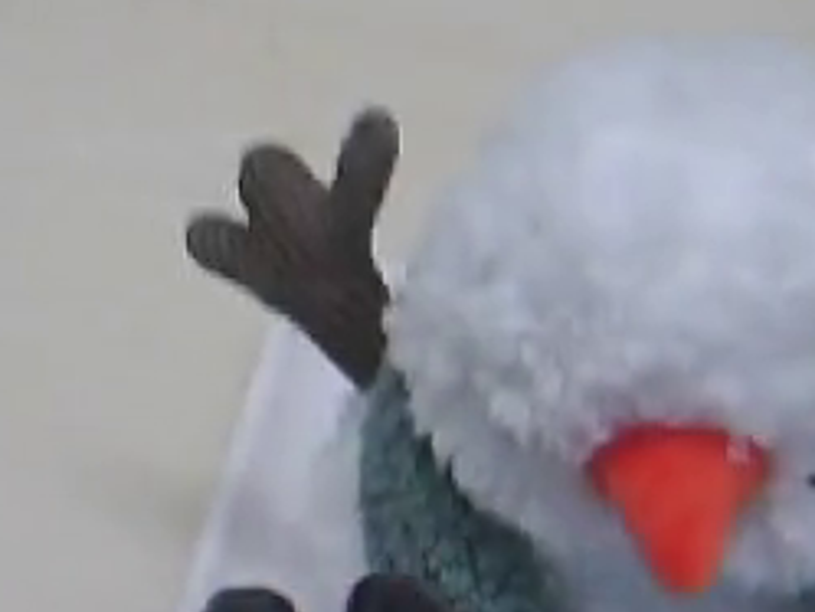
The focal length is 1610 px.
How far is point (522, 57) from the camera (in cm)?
59.2
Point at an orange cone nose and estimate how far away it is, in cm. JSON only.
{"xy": [685, 486], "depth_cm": 27.5}
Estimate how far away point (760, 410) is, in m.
0.274
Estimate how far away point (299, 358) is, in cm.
51.5
